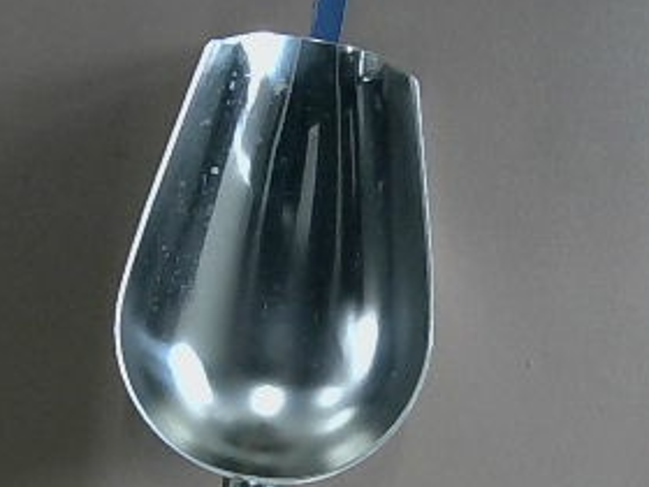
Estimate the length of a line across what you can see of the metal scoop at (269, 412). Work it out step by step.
True size ≈ 8.3 cm
Opposite edges: (140, 412), (406, 412)
Size in pixels = 406 - 140 = 266 px
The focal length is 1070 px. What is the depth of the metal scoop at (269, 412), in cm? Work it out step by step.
Depth = focal length × true size / size in pixels = 1070 × 8.3 / 266 = 33.4 cm
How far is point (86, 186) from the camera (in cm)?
37.2
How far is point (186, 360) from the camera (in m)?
0.336
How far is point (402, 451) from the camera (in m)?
0.377
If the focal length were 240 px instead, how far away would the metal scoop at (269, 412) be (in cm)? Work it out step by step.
Depth = focal length × true size / size in pixels = 240 × 8.3 / 266 = 7.5 cm
